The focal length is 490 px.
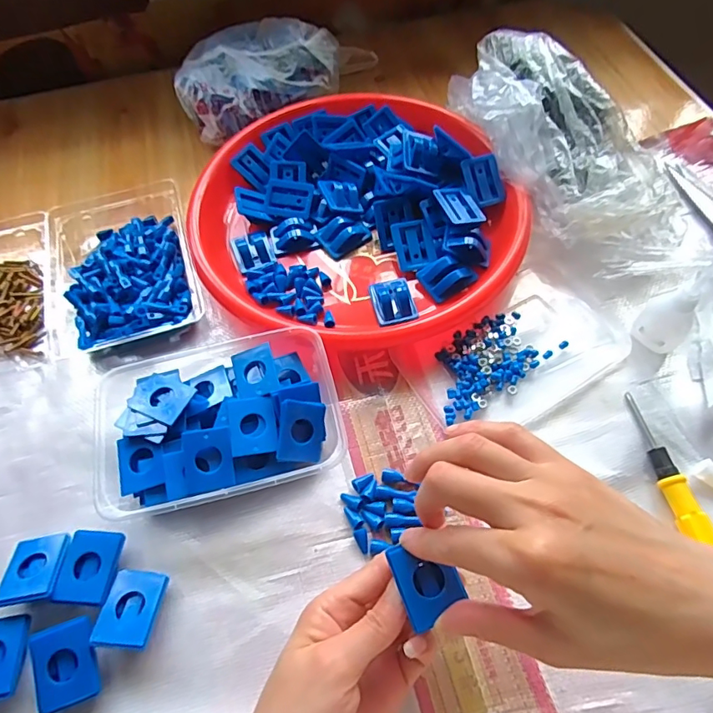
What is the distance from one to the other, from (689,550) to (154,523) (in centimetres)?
31.5

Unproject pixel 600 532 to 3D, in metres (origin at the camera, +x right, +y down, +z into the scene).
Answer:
(0.105, 0.075, 0.212)

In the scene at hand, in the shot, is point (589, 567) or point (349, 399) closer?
point (589, 567)

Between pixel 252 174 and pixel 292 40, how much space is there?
172mm

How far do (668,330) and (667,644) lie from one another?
24.6cm

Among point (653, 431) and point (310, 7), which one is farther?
point (310, 7)

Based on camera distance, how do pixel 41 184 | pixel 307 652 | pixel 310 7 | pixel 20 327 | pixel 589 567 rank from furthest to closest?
1. pixel 310 7
2. pixel 41 184
3. pixel 20 327
4. pixel 307 652
5. pixel 589 567

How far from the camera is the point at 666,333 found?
1.242 feet

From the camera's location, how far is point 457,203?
1.444 feet

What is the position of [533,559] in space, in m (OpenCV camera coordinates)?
(0.072, 0.082, 0.200)

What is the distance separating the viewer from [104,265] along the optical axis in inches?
17.13

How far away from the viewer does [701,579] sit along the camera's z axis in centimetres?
20.8

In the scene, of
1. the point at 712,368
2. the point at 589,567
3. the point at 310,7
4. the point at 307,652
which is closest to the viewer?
the point at 589,567

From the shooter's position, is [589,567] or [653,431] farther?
[653,431]

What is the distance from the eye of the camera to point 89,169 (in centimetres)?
54.1

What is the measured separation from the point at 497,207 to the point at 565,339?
14.5cm

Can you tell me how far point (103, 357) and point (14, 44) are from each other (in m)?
0.452

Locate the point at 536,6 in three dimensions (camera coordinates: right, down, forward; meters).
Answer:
(0.246, -0.480, 0.677)

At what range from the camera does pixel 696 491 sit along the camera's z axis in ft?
1.123

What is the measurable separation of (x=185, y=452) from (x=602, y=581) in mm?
255

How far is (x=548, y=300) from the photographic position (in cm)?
41.9

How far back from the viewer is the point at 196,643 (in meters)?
0.307

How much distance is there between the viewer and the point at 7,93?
0.619 meters
